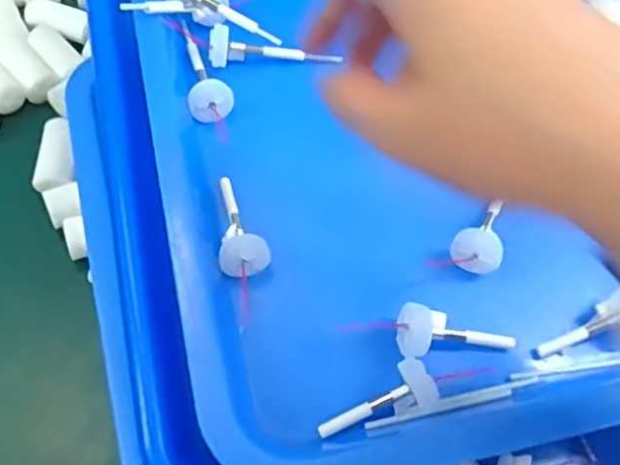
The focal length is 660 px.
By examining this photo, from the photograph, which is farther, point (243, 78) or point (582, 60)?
point (243, 78)

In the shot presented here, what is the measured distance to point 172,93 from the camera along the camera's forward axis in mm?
307

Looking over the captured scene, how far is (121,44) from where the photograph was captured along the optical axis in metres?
0.306

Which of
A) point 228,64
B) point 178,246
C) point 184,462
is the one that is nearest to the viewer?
point 184,462

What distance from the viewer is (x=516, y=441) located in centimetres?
24.4

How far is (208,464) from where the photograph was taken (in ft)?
0.763

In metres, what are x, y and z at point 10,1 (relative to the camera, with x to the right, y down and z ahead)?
(-0.187, -0.144, 0.402)

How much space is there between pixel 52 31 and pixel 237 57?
14.2 centimetres

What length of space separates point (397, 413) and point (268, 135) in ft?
0.474

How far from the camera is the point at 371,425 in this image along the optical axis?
0.838 feet

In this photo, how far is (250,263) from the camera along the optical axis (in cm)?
27.4

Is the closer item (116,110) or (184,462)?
(184,462)

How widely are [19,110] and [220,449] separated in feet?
0.802

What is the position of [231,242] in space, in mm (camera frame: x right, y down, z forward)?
(-33, 4, 270)

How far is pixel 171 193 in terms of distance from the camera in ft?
0.907

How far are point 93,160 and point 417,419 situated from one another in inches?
6.94

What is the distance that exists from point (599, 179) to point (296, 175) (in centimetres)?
18.6

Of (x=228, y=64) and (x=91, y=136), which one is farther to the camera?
(x=228, y=64)

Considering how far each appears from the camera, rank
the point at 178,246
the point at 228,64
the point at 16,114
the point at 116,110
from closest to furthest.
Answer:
the point at 178,246 → the point at 116,110 → the point at 228,64 → the point at 16,114

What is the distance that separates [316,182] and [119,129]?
9.5cm

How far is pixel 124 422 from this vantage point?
237 mm

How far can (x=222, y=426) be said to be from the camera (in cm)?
23.5

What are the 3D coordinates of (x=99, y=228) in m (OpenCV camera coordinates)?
(-0.090, -0.002, 0.277)
